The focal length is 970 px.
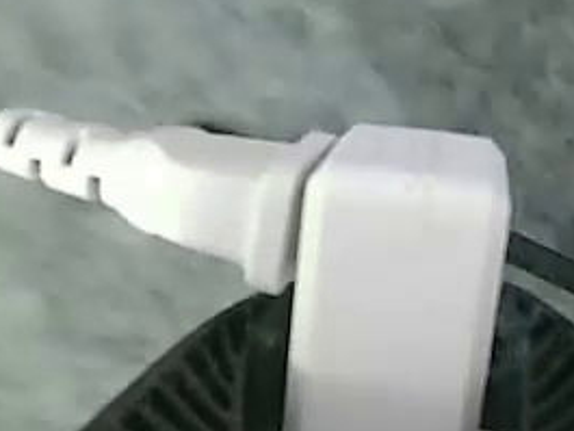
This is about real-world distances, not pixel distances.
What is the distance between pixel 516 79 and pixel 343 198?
7.3cm

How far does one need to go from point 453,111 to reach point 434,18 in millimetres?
17

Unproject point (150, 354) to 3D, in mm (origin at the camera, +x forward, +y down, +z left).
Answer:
(188, 25, 25)

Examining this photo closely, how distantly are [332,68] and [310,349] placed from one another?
74mm

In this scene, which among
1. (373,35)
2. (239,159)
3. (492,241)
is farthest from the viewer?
(373,35)

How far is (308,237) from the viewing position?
113mm

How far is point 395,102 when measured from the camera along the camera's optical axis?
174mm

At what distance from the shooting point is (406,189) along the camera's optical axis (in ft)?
0.355

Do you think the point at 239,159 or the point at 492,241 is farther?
the point at 239,159

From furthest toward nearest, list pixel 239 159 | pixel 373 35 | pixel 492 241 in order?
pixel 373 35 > pixel 239 159 > pixel 492 241

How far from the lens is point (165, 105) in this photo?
7.16 inches

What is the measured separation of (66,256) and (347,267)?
0.090 m

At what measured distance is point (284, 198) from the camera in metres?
0.121

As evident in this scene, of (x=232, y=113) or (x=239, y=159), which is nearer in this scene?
(x=239, y=159)

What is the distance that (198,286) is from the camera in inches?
7.27

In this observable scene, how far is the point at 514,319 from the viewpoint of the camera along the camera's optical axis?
0.392 feet

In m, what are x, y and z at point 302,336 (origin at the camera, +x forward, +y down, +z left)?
(0.115, 0.014, -0.002)

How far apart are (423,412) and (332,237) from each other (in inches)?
0.92

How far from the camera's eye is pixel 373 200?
4.30 inches

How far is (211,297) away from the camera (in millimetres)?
184

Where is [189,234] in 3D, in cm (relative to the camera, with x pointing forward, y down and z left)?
(13.1, 0.2, 1.2)

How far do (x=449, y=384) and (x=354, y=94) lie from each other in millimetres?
76

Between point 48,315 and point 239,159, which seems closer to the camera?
point 239,159
